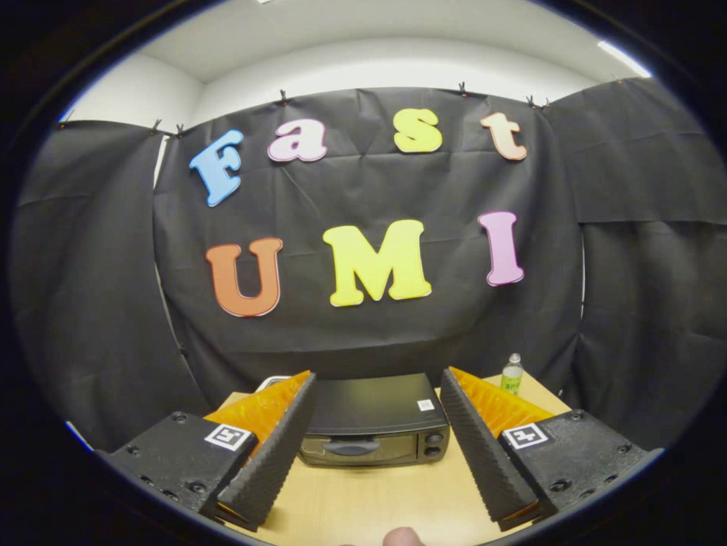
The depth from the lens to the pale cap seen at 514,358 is 57.9cm.
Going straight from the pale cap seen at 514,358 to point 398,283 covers 47.8cm.
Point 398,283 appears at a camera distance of 85.6cm.
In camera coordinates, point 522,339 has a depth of 84.6cm.
